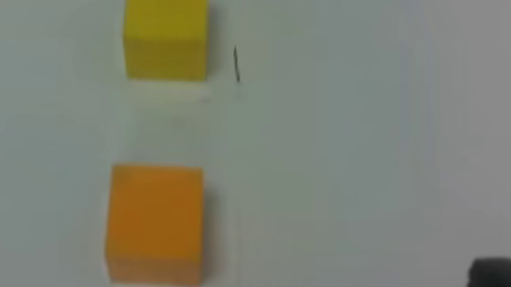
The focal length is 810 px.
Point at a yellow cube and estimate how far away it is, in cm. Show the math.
Position in the image: (164, 36)
Edge pixels: (124, 23), (207, 25)
Span in the image = √((207 − 124)² + (25 − 23)²) = 83 px
True span ≈ 3.4 cm
Distance = focal length × true span ÷ span in the image = 810 × 3.4 ÷ 83 = 33.2 cm
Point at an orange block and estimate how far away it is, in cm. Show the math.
Position in the image: (152, 246)
Edge pixels: (152, 282), (158, 167)
Span in the image = √((158 − 152)² + (282 − 167)²) = 115 px
True span ≈ 4.6 cm
Distance = focal length × true span ÷ span in the image = 810 × 4.6 ÷ 115 = 32.4 cm
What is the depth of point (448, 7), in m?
0.386
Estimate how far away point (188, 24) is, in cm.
33.8
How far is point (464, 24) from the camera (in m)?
0.381
